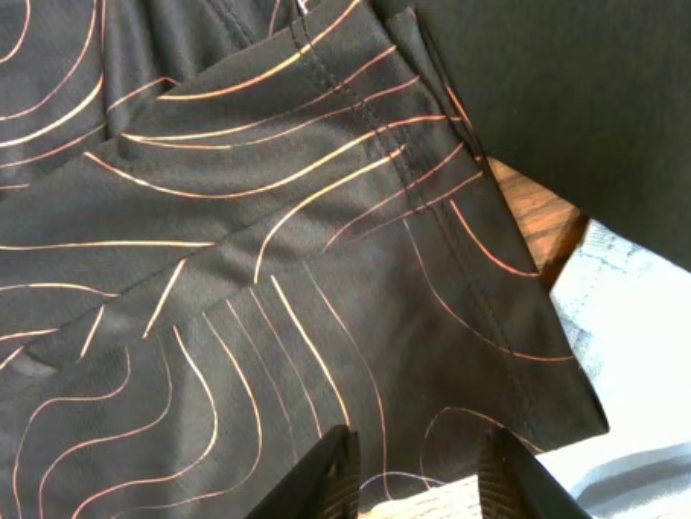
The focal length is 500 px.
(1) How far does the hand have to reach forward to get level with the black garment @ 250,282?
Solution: 0.064 m
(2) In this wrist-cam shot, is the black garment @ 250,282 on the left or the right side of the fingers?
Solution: left
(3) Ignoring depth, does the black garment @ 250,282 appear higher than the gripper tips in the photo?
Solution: yes
